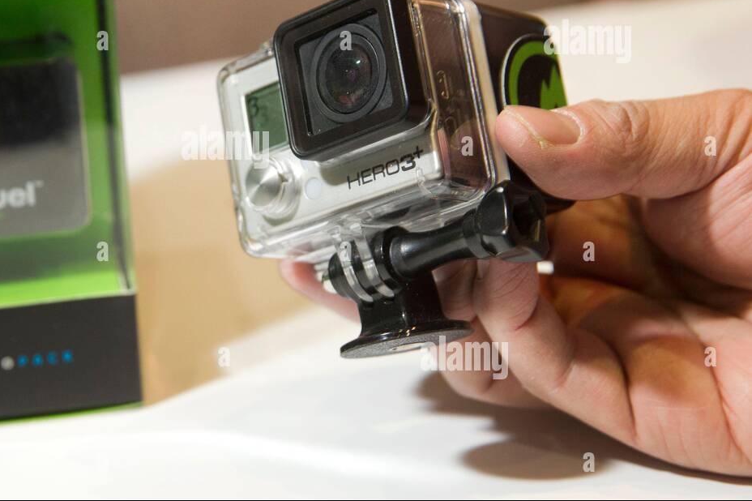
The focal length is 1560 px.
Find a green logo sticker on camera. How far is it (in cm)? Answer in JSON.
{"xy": [531, 74], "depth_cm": 38.4}
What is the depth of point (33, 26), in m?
0.452
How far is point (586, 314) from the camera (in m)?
0.433
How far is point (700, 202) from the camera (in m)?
0.409
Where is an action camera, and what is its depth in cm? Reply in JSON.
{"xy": [390, 147], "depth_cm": 36.2}
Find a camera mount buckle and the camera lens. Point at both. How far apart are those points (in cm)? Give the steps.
Camera mount buckle: pixel (415, 260), depth ≈ 36.7 cm
Camera lens: pixel (348, 73), depth ≈ 36.0 cm
Offset in the image plane ≈ 4.7 cm
Depth offset = 36.7 - 36.0 = 0.7 cm
Distance = √(offset in the image plane² + depth offset²) = √(4.7² + 0.7²) = 4.8 cm
